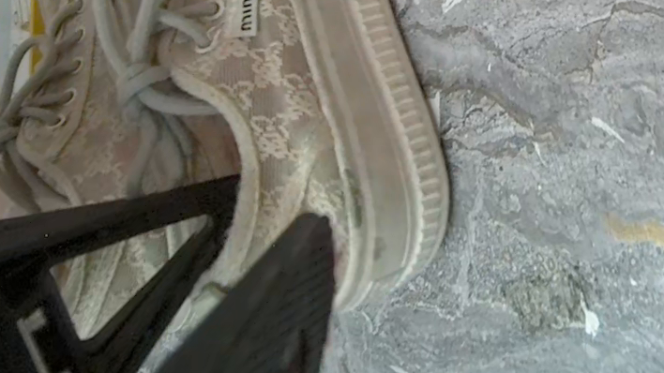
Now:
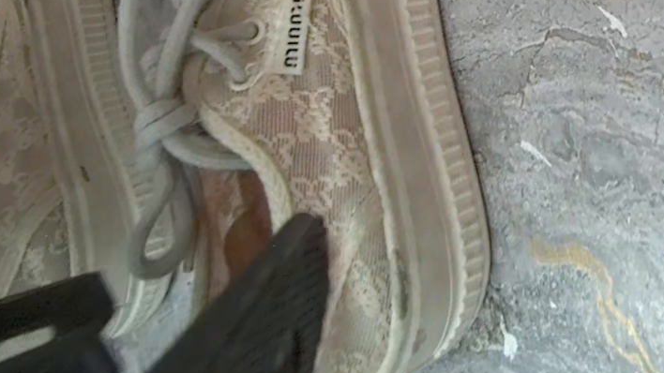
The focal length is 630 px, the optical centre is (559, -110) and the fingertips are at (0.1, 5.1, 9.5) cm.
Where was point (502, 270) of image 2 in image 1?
[579, 247]
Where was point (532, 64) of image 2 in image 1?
[599, 39]
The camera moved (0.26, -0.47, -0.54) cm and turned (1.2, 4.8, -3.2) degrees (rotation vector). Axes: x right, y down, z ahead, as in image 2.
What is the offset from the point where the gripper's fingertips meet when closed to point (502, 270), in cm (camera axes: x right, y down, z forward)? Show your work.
In image 1: (579, 247)
Lens distortion: small
With the camera's turn undone = (579, 247) rotated by (-1.2, -4.8, 3.2) degrees = (505, 265)
Shift in y = 265 - 270 = -5 px, too small to triangulate
Depth by eye ≈ 23.3 cm
Right of the camera ≈ -2.1 cm
Down from the camera ≈ 13.1 cm
From the fingertips = (right, down, depth) - fingertips = (-2.1, 13.1, 23.3) - (0.1, 5.1, 9.5) = (-2.2, 8.0, 13.8) cm
Would the fingertips close on that exact spot? no
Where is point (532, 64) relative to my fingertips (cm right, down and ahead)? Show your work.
In image 1: (599, 39)
Lens distortion: small, but non-square pixels can throw off triangulation
Depth by eye ≈ 23.1 cm
Right of the camera ≈ -1.0 cm
Down from the camera ≈ 6.0 cm
From the fingertips = (right, down, depth) - fingertips = (-1.0, 6.0, 23.1) - (0.1, 5.1, 9.5) = (-1.1, 0.9, 13.6) cm
Would the fingertips close on that exact spot? no
